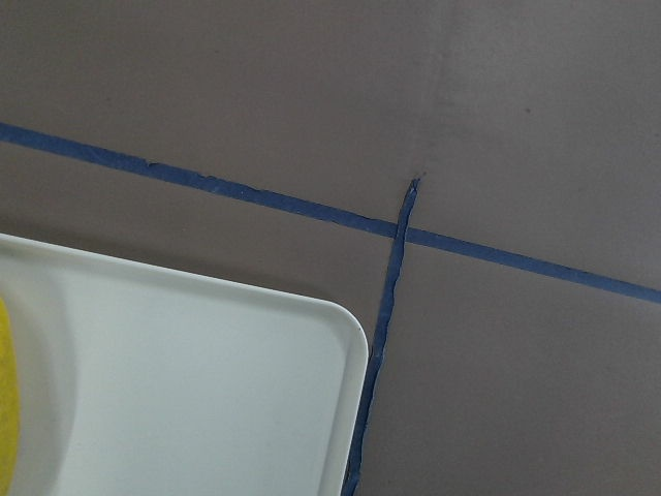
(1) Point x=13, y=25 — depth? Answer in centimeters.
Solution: 27.2 cm
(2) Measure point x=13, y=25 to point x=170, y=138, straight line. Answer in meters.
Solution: 0.105 m
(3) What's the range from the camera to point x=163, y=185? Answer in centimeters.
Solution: 29.0 cm
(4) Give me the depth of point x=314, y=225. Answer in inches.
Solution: 12.3 in
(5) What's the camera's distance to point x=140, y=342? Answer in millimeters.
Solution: 283 mm
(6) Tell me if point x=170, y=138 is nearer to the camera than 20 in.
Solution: Yep
